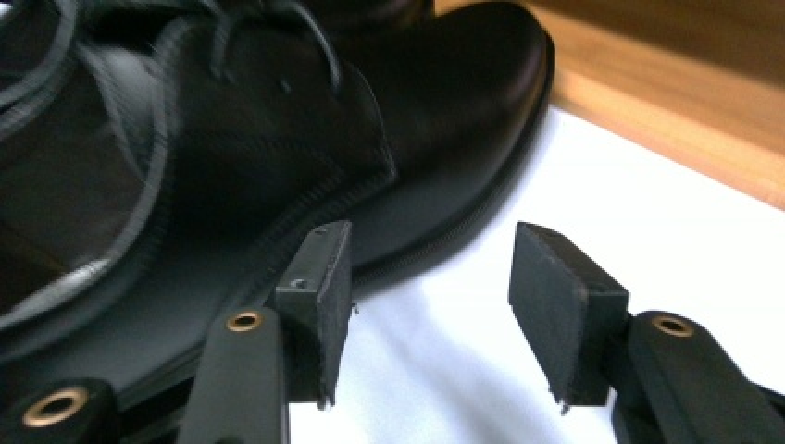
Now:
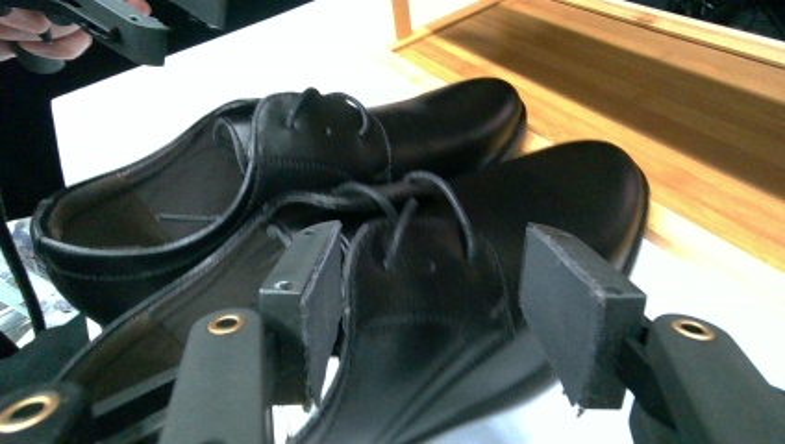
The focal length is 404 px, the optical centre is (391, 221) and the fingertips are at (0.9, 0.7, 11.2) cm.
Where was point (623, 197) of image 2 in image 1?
[526, 62]
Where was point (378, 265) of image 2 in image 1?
[206, 72]
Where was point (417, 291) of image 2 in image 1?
[266, 111]
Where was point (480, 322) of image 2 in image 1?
[355, 160]
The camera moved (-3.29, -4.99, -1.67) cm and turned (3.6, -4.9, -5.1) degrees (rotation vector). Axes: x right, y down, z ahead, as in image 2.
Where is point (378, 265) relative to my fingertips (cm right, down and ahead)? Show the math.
Same point in image 1: (206, 72)
Lens distortion: small
Without the rotation = (206, 72) rotated by (-3.6, 4.9, 5.1) degrees = (262, 91)
Parallax in y = 91 - 265 = -174 px
Pixels from centre = 91 - 221 = -130 px
Depth = (focal length * move down - pixels from centre * move ahead) / parallax = (404 * (-4.99) - (-130) * (-1.67)) / (-174) = (-2015.96 - 217.1) / (-174) = -2233.06 / (-174) = 12.8 cm
Right of the camera = (x - centre x) * depth / focal length = (378 - 391) * 12.8 / 404 = -0.4 cm
Down from the camera = (y - centre y) * depth / focal length = (265 - 221) * 12.8 / 404 = 1.4 cm
Offset = (right, down, depth) - fingertips = (-0.4, 1.4, 12.8) - (0.9, 0.7, 11.2) = (-1.3, 0.7, 1.6) cm
Would the fingertips close on that exact spot? maybe
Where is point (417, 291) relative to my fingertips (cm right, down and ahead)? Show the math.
Same point in image 1: (266, 111)
Lens distortion: small
Without the rotation = (266, 111) rotated by (-3.6, 4.9, 5.1) degrees = (313, 131)
Parallax in y = 131 - 291 = -160 px
Pixels from centre = 131 - 221 = -90 px
Depth = (focal length * move down - pixels from centre * move ahead) / parallax = (404 * (-4.99) - (-90) * (-1.67)) / (-160) = (-2015.96 - 150.3) / (-160) = -2166.26 / (-160) = 13.5 cm
Right of the camera = (x - centre x) * depth / focal length = (417 - 391) * 13.5 / 404 = 0.9 cm
Down from the camera = (y - centre y) * depth / focal length = (291 - 221) * 13.5 / 404 = 2.3 cm
Offset = (right, down, depth) - fingertips = (0.9, 2.3, 13.5) - (0.9, 0.7, 11.2) = (0.0, 1.6, 2.3) cm
Would the fingertips close on that exact spot? no
